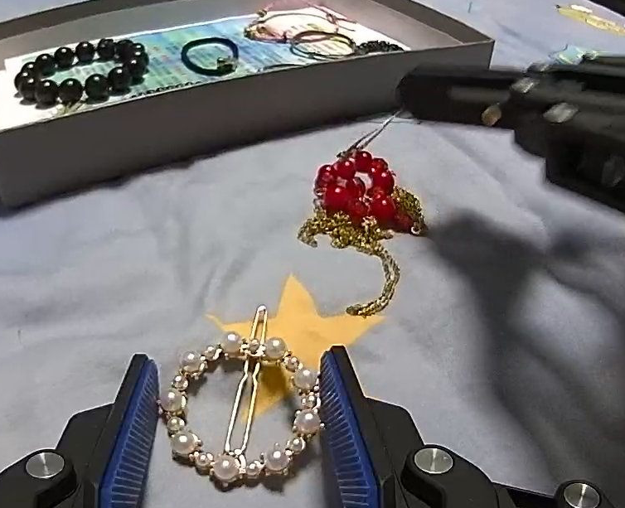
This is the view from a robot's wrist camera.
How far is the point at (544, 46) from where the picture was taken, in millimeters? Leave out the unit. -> 433
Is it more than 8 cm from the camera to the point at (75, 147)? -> Yes
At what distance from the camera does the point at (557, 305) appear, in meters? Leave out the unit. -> 0.165
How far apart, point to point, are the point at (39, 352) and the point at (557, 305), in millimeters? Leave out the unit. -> 167
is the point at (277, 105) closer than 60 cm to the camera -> Yes
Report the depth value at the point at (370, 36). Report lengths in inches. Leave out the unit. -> 14.4
